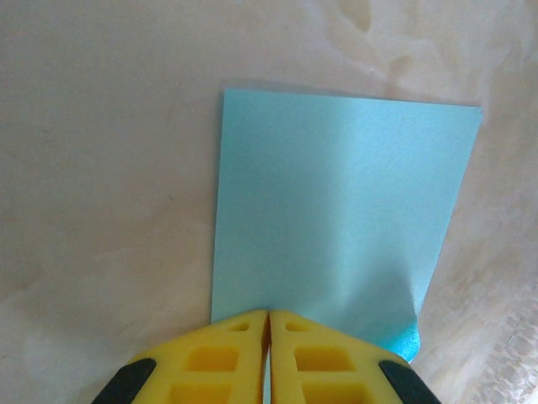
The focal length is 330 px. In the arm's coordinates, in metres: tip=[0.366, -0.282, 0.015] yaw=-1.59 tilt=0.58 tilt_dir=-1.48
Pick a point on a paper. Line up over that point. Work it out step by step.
Paper: pixel (336, 203)
Going straight down, the gripper lands at: (266, 325)
Gap right in the image ≈ 0.022 m
Gap up in the image ≈ 0.033 m
Image right, in the arm's axes = (cos(yaw), sin(yaw)) = (cos(-1.59), sin(-1.59)) = (-0.019, -1.000)
Image up, in the arm's axes = (-sin(yaw), cos(yaw)) = (1.000, -0.019)
Move = gap right · image right + gap up · image up = 0.022 · (-0.019, -1.000) + 0.033 · (1.000, -0.019) = (0.033, -0.023) m
Target = tip + move = (0.366, -0.282) + (0.033, -0.023) = (0.399, -0.305) m
Distance to move = √(0.033² + (-0.023)²) = 0.040 m
Lined up already (within 0.02 m)? 0.040 ≥ 0.02, so no
